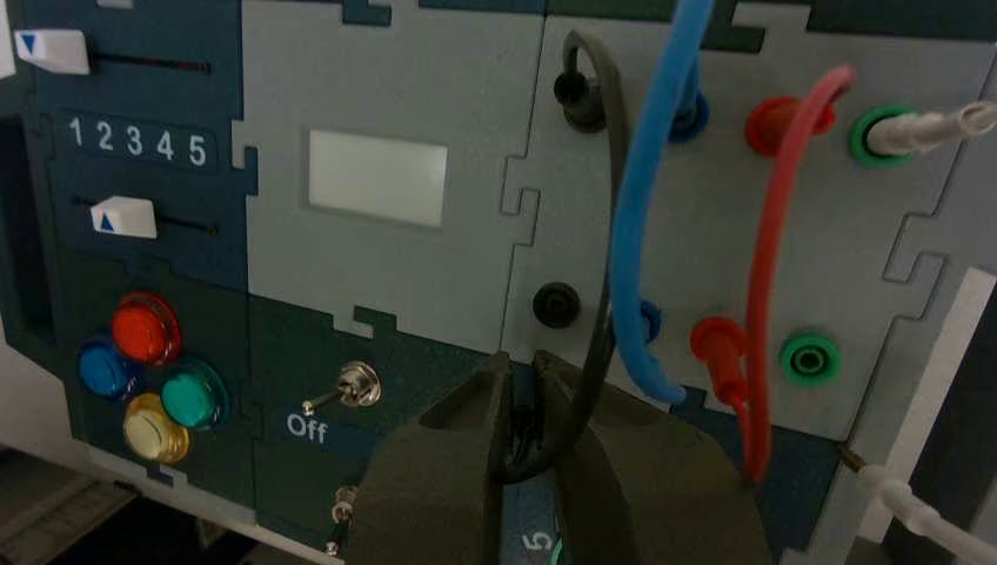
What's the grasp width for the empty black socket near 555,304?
approx. 1.4 centimeters
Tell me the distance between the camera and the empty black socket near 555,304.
approx. 14.7 centimeters
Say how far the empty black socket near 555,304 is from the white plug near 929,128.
approx. 9.0 centimeters
